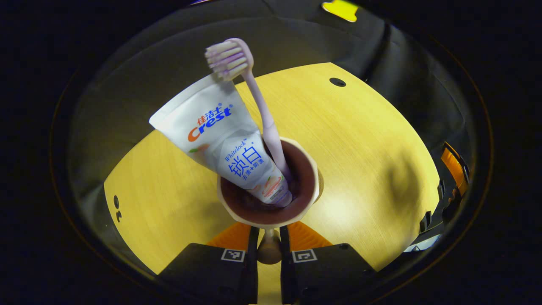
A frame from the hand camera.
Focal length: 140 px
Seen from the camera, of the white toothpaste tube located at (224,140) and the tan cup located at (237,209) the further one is the tan cup.
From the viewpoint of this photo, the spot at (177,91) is 0.209 meters away.
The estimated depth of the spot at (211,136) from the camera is 0.062 meters.
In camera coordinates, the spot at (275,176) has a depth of 0.099 meters.
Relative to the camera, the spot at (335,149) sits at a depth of 0.242 meters.
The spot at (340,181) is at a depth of 0.218 meters.
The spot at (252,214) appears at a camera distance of 0.097 meters.
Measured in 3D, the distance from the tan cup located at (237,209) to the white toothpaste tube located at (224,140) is 0.059 meters.
